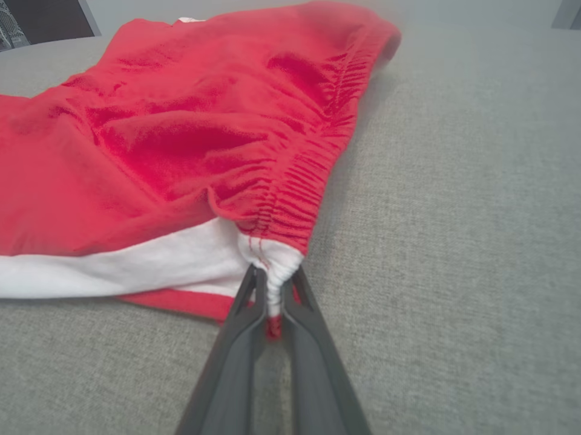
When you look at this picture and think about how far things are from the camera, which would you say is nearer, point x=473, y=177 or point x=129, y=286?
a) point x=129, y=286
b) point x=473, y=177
a
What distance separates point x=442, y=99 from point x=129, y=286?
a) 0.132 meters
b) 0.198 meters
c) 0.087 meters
b
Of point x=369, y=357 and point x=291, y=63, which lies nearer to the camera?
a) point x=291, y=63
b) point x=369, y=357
b
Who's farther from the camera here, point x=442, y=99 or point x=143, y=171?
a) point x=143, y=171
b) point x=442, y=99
b
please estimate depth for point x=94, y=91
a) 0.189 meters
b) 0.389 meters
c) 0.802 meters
a
